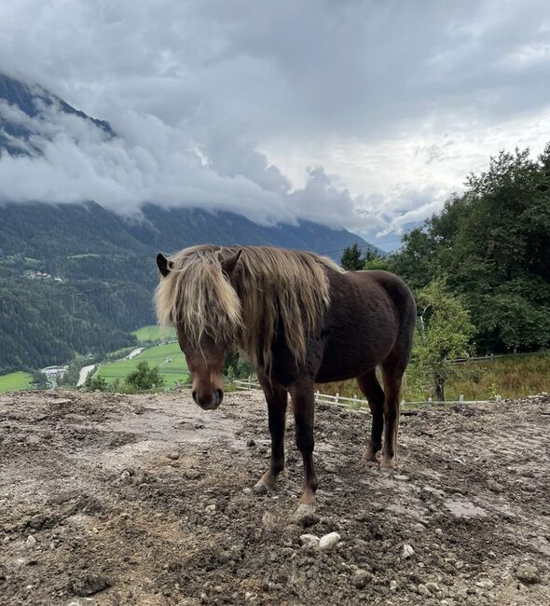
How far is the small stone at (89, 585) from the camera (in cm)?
260.2
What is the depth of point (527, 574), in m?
2.92
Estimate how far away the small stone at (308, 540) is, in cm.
309.8
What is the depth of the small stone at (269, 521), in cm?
340.2
